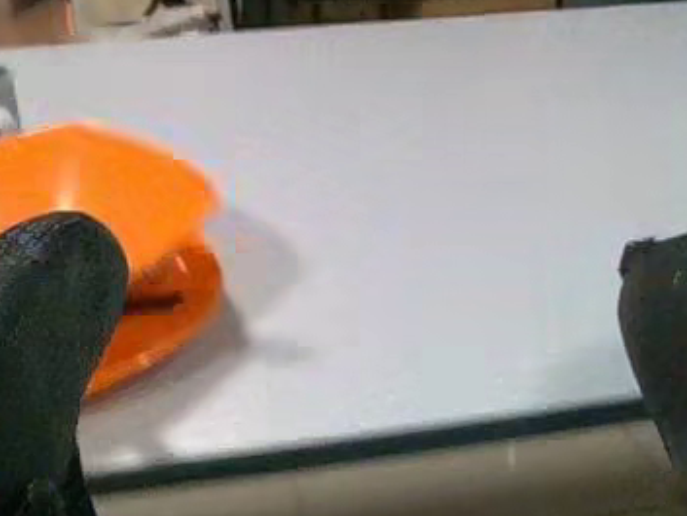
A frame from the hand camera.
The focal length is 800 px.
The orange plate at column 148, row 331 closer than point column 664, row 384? no
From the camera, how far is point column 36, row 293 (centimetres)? 7.8 centimetres
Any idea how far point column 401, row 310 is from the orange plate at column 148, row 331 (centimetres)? 12.3 centimetres
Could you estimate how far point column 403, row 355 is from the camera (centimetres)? 37.0 centimetres
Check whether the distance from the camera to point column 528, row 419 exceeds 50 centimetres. no
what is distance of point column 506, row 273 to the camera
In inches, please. 16.8 inches
